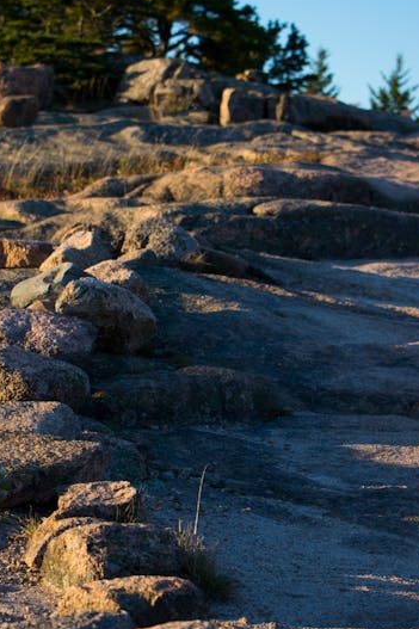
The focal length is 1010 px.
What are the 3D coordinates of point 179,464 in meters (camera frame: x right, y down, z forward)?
(-0.19, 0.96, 6.41)

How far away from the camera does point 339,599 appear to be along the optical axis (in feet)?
15.0

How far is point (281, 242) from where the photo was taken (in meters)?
14.9

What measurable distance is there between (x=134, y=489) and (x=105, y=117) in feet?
72.1

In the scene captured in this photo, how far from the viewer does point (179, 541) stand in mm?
4493

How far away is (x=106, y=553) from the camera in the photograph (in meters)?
4.17

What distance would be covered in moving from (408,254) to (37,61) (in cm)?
1642

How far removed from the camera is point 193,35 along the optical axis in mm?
34892

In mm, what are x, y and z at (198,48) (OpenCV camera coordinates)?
(-377, -9164, 35163)

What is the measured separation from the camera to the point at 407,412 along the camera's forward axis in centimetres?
795

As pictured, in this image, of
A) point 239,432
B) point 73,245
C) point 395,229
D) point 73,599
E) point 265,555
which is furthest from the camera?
point 395,229

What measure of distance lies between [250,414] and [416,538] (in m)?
2.14

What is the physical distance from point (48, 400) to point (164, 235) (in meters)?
5.03

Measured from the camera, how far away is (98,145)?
74.0 ft

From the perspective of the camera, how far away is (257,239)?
1481 centimetres

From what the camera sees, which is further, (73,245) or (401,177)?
(401,177)

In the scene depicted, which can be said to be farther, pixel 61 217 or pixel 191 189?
pixel 191 189

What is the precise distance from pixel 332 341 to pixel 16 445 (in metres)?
4.59

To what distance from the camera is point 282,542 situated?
534 centimetres

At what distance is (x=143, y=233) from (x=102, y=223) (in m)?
1.79

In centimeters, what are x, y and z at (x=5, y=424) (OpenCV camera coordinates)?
(-120, 64, 587)

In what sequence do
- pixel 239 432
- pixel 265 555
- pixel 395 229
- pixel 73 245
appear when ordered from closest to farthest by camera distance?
1. pixel 265 555
2. pixel 239 432
3. pixel 73 245
4. pixel 395 229

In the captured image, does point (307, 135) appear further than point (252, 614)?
Yes
